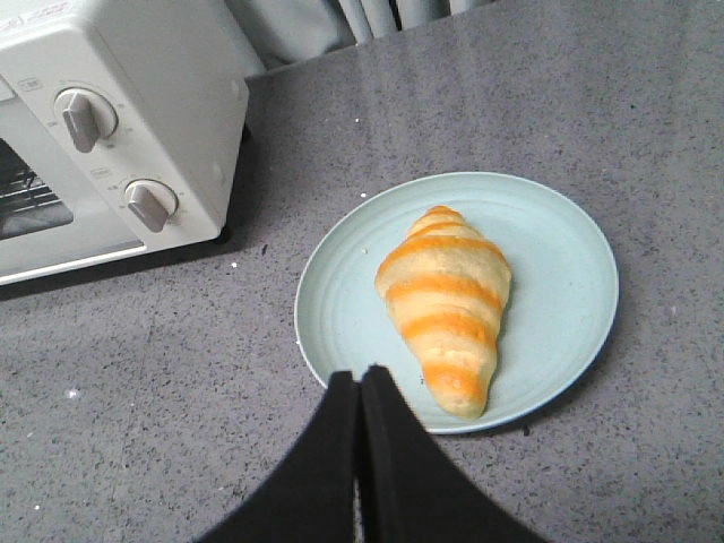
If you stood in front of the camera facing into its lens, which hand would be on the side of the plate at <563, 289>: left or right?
left
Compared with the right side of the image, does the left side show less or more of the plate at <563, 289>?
less
